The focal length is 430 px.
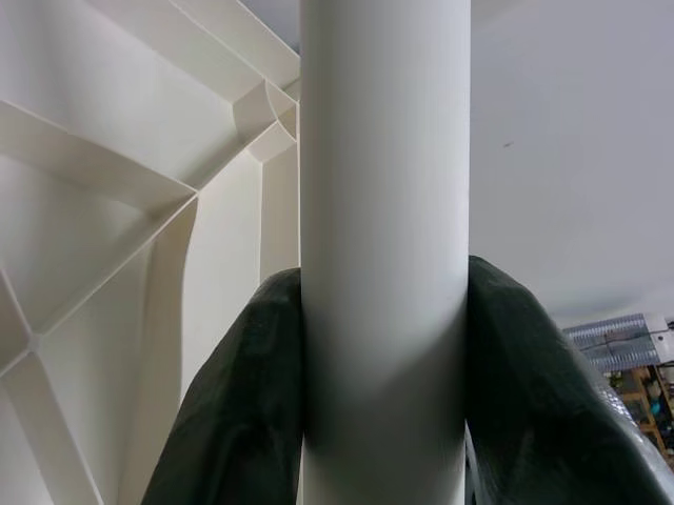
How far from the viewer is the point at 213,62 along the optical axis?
0.302m

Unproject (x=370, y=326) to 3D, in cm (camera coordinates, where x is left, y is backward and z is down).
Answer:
(-0.4, -7.0, 1.2)

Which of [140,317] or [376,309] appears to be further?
[140,317]

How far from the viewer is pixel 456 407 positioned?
75 mm

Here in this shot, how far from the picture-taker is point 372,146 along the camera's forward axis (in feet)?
0.228

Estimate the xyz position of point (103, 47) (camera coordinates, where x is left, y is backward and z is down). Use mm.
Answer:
(143, -252, -121)

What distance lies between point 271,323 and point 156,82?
0.265 meters

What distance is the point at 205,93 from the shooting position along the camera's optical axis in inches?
12.03

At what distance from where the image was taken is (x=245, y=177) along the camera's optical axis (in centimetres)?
30.9

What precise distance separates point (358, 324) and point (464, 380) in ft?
0.073

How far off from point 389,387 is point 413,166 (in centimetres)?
3.6

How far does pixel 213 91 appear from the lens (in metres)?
0.310

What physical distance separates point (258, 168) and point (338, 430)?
0.896 feet

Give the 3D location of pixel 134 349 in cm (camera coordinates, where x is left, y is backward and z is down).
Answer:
(9.9, -20.1, 4.7)

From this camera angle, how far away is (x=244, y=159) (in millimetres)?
315

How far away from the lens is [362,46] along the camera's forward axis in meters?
0.068

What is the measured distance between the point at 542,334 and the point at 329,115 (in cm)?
4.8

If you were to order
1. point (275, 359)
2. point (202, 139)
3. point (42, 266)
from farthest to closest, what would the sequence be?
point (202, 139)
point (42, 266)
point (275, 359)

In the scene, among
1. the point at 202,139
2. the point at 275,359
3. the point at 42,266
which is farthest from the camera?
the point at 202,139

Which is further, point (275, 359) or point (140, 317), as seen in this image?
point (140, 317)

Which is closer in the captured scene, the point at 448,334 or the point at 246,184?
the point at 448,334

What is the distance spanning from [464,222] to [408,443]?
0.128 feet

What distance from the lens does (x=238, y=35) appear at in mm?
324
